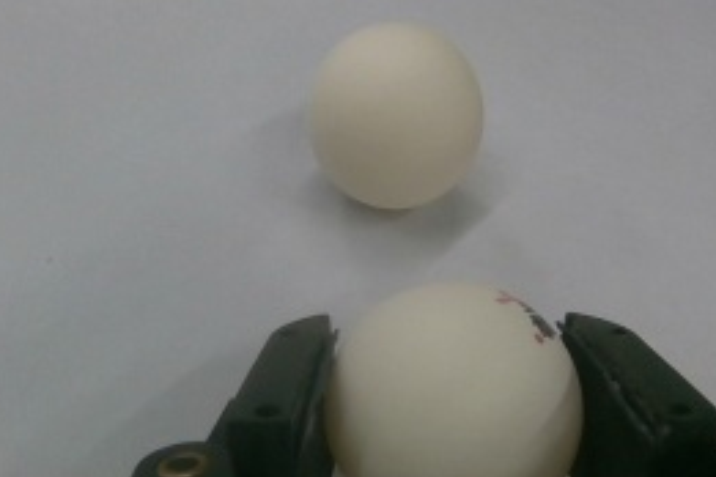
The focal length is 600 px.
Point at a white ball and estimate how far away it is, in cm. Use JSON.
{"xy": [451, 398], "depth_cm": 6.6}
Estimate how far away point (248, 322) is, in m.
0.123
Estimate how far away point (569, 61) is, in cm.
18.5
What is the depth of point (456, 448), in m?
0.066
